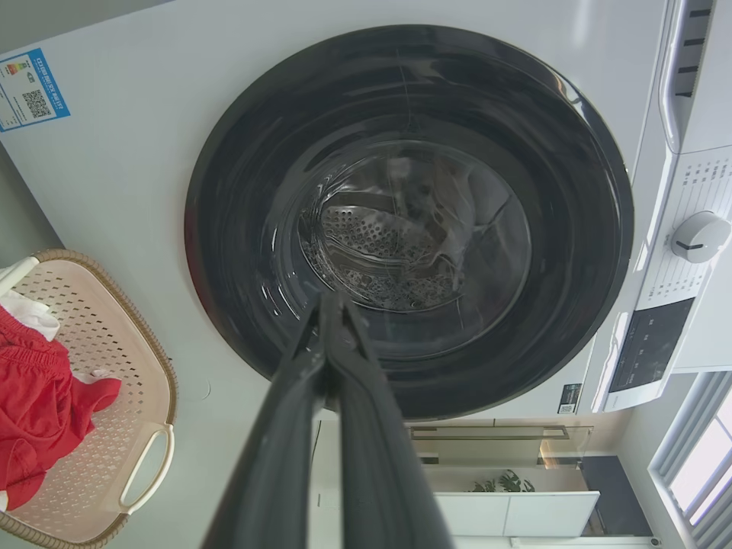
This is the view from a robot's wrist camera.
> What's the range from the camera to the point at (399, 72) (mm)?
324
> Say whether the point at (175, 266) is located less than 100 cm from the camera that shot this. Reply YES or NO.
YES
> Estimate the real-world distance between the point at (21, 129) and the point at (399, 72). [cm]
42.7
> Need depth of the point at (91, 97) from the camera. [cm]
36.3
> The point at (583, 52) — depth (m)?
0.334
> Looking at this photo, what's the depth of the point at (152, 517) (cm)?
65.1
